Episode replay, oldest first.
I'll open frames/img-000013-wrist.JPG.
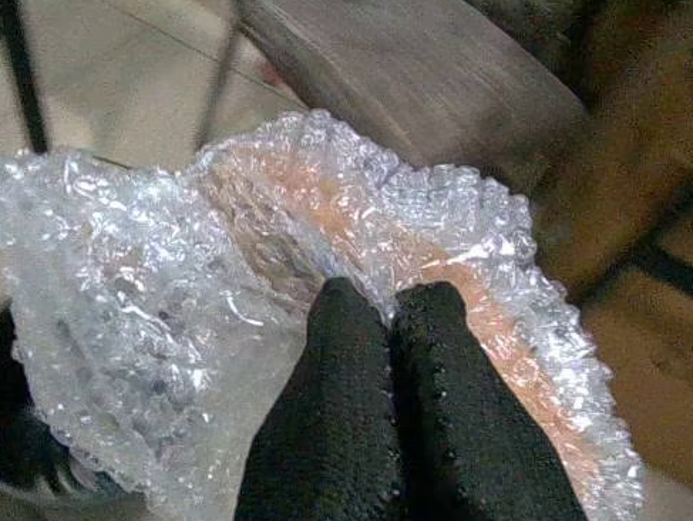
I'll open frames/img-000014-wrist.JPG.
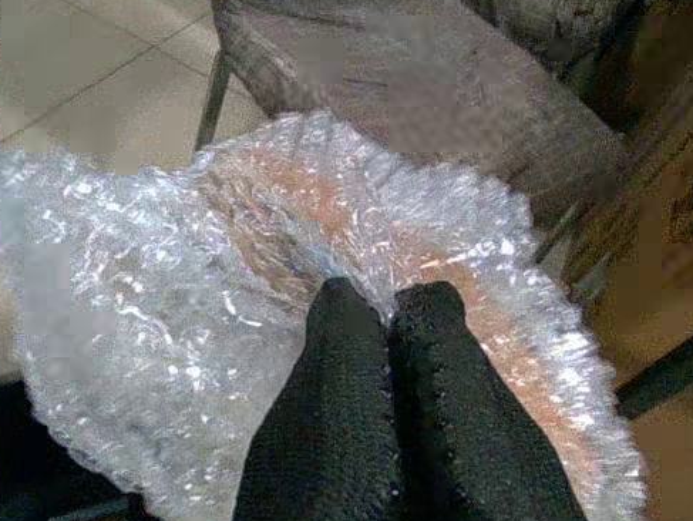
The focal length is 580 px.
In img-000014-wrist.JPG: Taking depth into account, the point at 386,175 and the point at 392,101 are 0.539 meters apart.
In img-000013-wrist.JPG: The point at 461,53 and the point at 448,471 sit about 0.840 meters from each other.
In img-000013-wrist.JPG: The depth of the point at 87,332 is 0.113 meters.
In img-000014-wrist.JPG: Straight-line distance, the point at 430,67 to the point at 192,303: 0.661 meters.
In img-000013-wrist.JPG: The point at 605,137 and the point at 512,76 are 0.297 meters apart.
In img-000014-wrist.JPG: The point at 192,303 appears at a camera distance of 0.115 meters.
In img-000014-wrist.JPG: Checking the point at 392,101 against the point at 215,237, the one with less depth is the point at 215,237.
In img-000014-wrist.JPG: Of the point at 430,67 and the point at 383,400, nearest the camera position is the point at 383,400.
